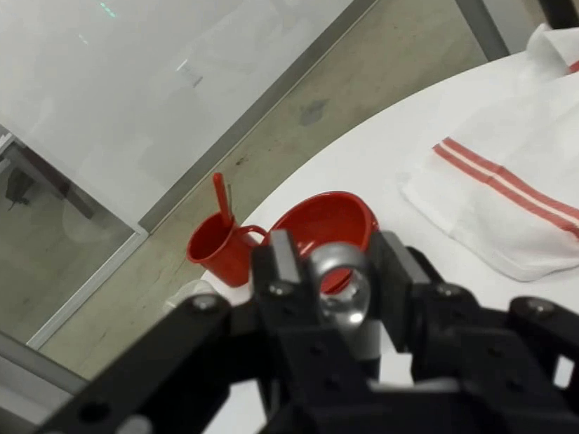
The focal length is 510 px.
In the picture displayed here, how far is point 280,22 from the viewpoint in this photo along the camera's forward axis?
2.723 m

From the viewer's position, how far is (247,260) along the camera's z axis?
2.450ft

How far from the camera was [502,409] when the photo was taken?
8.8 cm

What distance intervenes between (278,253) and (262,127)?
282.2 centimetres

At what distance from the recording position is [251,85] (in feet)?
9.265

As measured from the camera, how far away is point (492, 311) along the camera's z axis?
13.5cm

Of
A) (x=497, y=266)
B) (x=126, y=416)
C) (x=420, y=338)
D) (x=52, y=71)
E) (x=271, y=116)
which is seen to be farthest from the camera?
(x=271, y=116)

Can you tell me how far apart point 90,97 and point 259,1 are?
984 mm

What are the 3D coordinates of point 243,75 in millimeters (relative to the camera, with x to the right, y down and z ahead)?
(-250, -773, 2777)

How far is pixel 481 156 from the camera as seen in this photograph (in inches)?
23.95

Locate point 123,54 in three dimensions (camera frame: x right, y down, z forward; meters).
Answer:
(-0.803, -0.792, 2.417)

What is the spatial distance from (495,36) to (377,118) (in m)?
0.436

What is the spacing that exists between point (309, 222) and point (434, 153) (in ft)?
0.587

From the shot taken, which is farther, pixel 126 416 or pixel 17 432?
pixel 17 432

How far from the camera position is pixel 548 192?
1.666 ft

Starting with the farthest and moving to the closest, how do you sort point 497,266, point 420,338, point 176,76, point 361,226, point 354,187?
point 176,76 → point 354,187 → point 361,226 → point 497,266 → point 420,338

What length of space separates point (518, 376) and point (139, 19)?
2.591m

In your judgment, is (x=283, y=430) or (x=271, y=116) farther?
(x=271, y=116)

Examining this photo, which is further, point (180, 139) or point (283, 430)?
point (180, 139)

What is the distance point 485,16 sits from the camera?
3.477 ft

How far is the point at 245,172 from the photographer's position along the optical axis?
8.901 ft

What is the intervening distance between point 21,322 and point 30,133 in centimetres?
112.7

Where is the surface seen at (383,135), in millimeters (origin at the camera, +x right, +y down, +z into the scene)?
(138, -122, 782)
